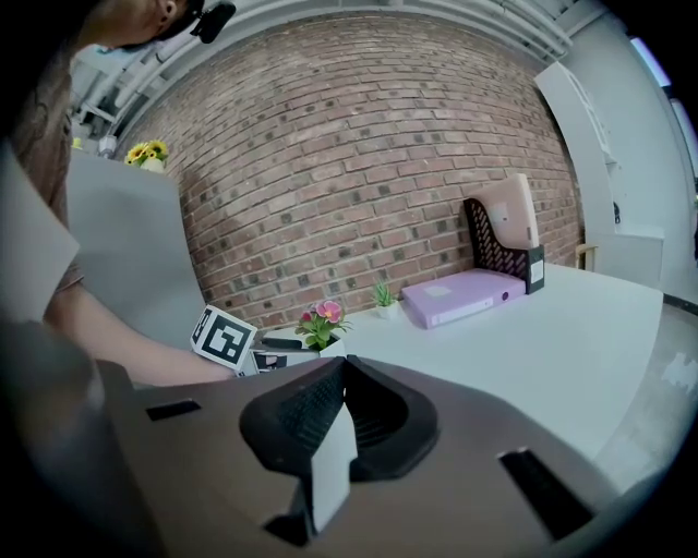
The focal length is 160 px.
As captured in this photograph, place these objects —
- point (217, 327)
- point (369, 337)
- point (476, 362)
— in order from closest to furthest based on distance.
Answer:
point (217, 327)
point (476, 362)
point (369, 337)

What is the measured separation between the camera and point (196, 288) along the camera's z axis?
522 millimetres

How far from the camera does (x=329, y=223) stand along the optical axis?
564mm

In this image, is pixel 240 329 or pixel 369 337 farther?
pixel 369 337

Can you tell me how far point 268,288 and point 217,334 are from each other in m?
0.46

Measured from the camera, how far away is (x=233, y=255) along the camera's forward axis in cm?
58.0

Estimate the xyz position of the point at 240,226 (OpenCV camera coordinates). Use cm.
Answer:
(-43.0, -19.5, 55.9)

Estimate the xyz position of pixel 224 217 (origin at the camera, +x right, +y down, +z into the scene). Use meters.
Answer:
(-0.513, -0.239, 0.551)

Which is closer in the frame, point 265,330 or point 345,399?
point 345,399

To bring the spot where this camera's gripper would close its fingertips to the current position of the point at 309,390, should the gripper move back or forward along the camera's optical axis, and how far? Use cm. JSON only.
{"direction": "back", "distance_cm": 4.1}

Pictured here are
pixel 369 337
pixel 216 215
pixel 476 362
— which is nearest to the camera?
pixel 476 362

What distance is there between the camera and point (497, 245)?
16.89 inches

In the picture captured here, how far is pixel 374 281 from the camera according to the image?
0.60 m

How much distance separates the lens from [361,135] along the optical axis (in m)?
0.50

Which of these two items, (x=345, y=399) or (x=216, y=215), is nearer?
(x=345, y=399)

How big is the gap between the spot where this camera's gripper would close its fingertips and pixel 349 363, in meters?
0.01

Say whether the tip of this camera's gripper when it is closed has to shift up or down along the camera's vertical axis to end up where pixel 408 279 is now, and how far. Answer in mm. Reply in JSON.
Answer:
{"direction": "up", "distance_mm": 40}

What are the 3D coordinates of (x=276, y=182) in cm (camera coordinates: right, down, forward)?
(-27.4, -34.7, 53.2)

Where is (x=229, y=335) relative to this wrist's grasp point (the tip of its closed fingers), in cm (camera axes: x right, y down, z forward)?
(-15.2, 2.5, 7.4)

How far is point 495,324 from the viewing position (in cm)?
29.6

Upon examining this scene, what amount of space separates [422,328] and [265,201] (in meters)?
0.67

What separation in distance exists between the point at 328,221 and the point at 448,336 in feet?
1.65

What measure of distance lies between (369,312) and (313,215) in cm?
40.2

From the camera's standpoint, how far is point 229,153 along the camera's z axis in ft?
1.64

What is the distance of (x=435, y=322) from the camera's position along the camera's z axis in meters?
0.37

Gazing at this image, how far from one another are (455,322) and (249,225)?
74.8 cm

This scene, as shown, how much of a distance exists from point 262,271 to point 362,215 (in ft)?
1.42
